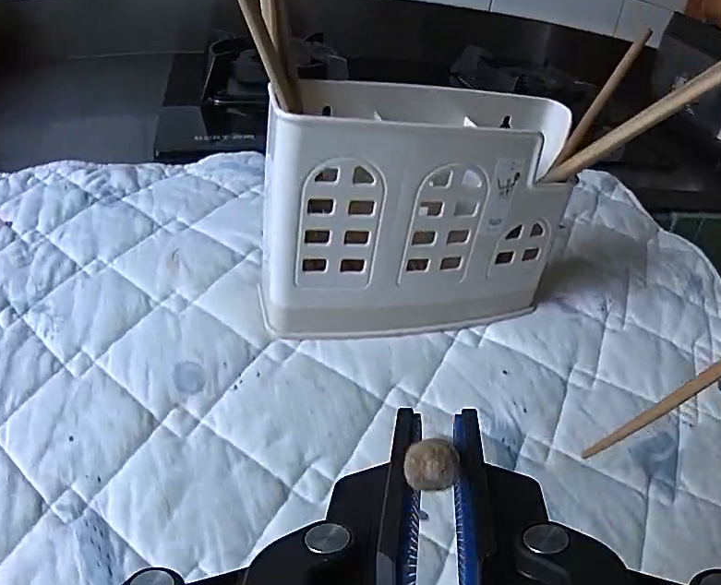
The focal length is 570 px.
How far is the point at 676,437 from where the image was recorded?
31.5 centimetres

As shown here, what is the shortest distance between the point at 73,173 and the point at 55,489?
1.100 ft

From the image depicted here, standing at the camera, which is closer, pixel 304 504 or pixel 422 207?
pixel 304 504

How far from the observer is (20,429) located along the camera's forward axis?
0.871ft

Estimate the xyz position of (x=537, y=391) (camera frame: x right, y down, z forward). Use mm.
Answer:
(109, 62, 339)

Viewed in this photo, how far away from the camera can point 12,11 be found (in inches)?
30.65

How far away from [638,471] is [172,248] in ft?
1.15

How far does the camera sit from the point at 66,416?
0.913 feet

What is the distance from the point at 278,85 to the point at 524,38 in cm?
95.0

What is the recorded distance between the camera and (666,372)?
0.36 m

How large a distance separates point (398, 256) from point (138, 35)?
819 millimetres

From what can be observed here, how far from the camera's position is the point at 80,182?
1.550ft

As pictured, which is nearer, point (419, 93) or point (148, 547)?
point (148, 547)

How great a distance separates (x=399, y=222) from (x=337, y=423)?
0.380 feet

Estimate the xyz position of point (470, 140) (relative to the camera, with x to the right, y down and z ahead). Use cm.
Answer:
(5.8, -8.1, 29.3)

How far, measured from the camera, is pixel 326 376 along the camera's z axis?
12.98 inches

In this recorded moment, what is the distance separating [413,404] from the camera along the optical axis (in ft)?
1.06

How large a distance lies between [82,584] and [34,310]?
199 millimetres

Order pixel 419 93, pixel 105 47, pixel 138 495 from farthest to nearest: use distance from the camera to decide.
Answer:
pixel 105 47 > pixel 419 93 > pixel 138 495

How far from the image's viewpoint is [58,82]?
75.9cm

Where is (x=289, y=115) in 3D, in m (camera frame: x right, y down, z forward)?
(-0.036, -0.086, 0.268)

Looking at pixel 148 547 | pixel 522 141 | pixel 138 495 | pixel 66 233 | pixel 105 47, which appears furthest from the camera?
pixel 105 47

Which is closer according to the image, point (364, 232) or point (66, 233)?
point (364, 232)
